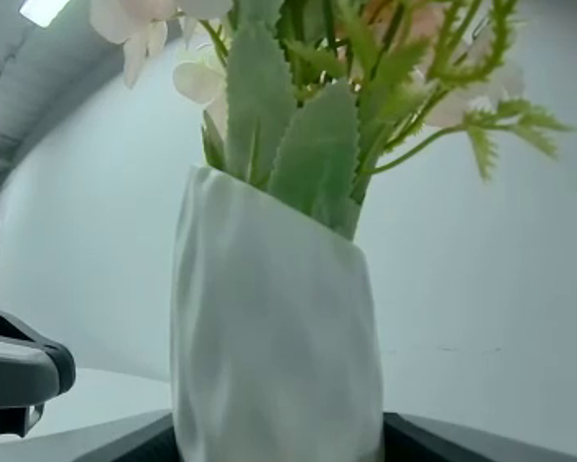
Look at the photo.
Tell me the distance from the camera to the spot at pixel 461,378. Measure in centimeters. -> 36.9 centimetres
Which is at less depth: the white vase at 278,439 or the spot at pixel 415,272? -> the white vase at 278,439
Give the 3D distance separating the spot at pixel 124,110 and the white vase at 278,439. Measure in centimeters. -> 143.3 centimetres
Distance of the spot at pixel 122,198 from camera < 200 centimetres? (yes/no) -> yes
